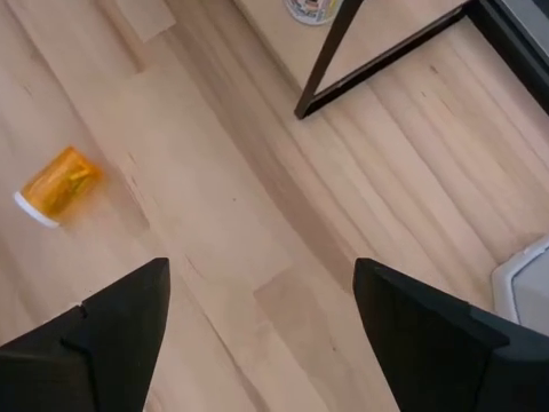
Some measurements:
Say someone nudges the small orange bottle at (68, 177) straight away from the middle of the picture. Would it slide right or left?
Left.
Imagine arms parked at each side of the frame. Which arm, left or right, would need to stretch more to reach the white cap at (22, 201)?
Right.
